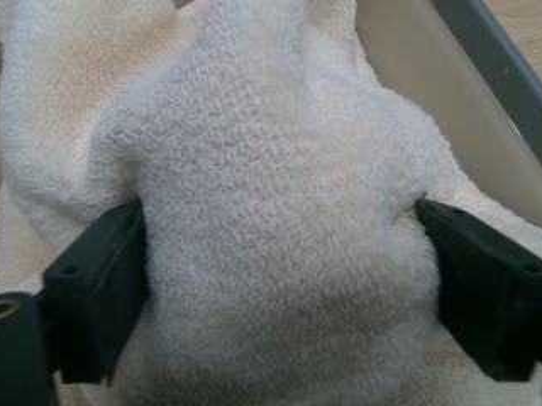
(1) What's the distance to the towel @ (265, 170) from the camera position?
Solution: Around 7.6 centimeters.
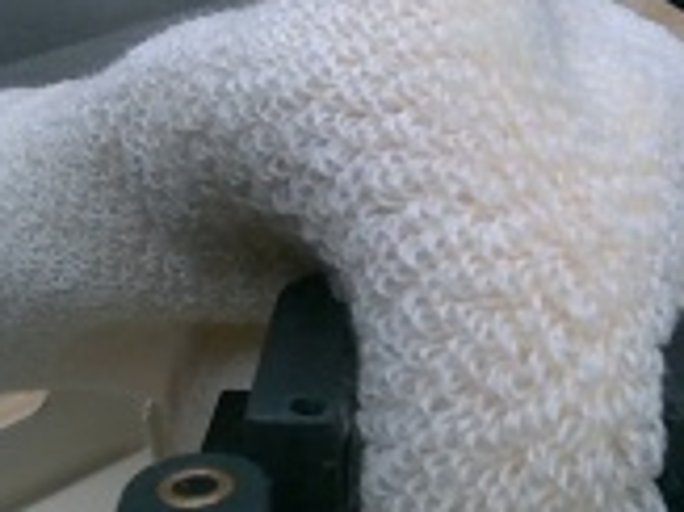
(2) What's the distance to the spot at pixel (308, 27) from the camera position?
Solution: Around 8.8 centimeters.
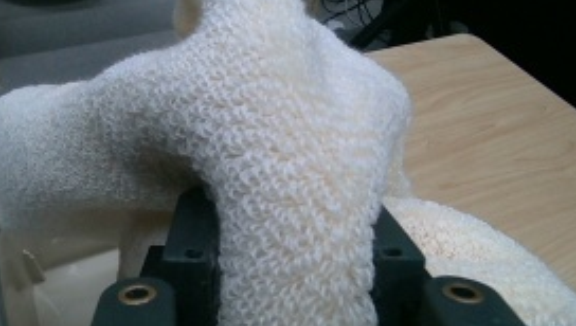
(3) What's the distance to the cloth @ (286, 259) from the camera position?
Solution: Around 7.9 centimeters.
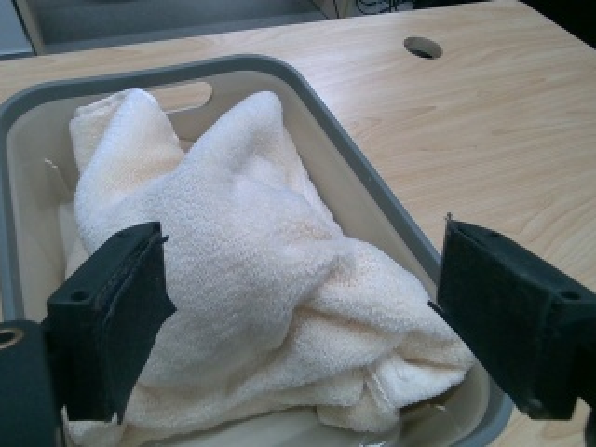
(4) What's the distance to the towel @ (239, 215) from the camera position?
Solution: Around 16.5 centimeters.
